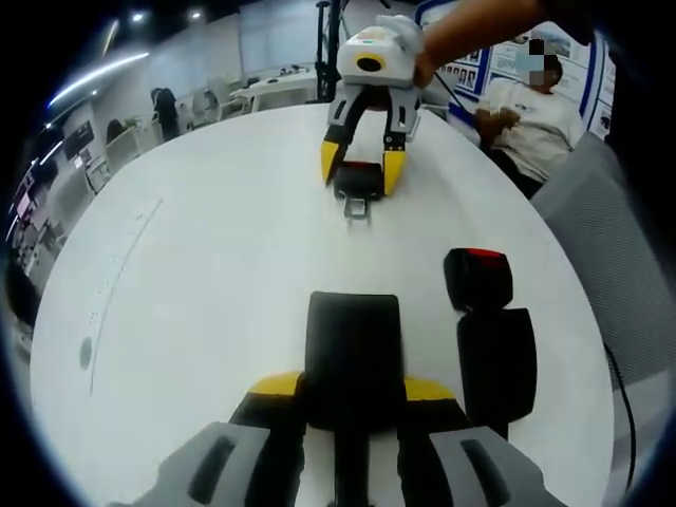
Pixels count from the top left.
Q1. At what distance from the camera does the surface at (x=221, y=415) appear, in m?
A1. ~0.103 m

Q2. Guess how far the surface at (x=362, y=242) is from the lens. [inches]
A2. ~7.4 in

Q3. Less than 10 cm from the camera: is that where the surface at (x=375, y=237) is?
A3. no

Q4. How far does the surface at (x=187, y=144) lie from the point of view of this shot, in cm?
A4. ~42.2 cm

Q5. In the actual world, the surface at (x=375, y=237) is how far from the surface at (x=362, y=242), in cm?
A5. ~1.3 cm

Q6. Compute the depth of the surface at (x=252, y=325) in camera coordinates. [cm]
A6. ~14.2 cm

